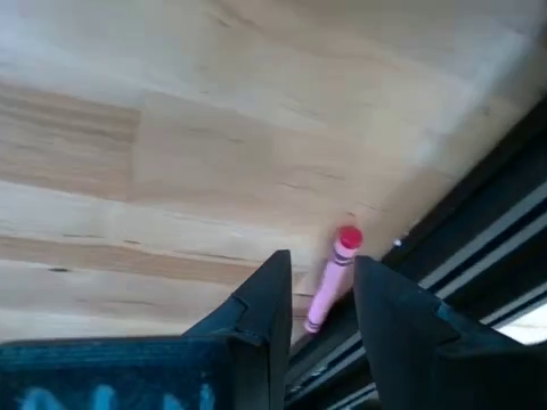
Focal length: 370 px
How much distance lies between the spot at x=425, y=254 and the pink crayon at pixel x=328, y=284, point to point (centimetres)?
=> The vector from the spot at x=425, y=254 to the pink crayon at pixel x=328, y=284 has a length of 4.4 cm.
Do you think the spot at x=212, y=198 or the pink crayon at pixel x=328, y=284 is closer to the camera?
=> Of the spot at x=212, y=198 and the pink crayon at pixel x=328, y=284, the one in front from the camera's view is the spot at x=212, y=198.
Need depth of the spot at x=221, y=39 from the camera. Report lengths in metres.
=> The spot at x=221, y=39 lies at roughly 0.082 m from the camera.
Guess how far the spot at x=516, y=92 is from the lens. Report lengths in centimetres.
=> Looking through the camera, the spot at x=516, y=92 is about 9.5 cm away.
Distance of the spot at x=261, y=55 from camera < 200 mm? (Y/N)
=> Y
